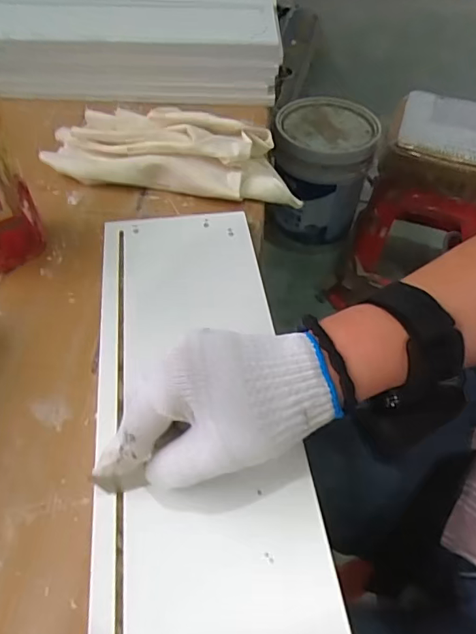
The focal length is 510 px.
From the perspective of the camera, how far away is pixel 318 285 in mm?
1569

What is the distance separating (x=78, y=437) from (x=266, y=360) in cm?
15.2

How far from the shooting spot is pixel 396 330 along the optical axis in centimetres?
27.9

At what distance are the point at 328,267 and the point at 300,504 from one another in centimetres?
156.2

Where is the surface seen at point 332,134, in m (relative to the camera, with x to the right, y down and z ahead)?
(0.291, -0.561, 1.526)

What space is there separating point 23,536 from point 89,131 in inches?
15.60

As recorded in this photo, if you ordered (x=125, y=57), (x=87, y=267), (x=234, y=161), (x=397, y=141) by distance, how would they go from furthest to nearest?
(x=397, y=141), (x=125, y=57), (x=234, y=161), (x=87, y=267)

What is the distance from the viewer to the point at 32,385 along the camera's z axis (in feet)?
1.191

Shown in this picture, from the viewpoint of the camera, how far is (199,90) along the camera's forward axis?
62.7 centimetres

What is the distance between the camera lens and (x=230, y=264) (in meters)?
0.441

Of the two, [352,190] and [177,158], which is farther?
[352,190]

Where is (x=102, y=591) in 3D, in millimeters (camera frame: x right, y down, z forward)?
(-71, 145, 279)

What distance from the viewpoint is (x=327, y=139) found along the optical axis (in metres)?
1.500

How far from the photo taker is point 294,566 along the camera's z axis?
0.930ft

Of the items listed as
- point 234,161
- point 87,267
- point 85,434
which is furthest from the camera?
point 234,161

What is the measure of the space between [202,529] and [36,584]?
93mm

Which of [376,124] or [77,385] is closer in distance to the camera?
[77,385]

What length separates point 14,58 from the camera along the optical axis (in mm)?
596

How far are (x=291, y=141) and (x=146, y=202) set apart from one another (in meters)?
1.033

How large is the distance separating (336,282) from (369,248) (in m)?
0.181

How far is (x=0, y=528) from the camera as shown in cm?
30.2

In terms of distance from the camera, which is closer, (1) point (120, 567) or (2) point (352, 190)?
(1) point (120, 567)

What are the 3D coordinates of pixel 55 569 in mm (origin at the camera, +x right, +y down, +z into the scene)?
(-101, 139, 290)
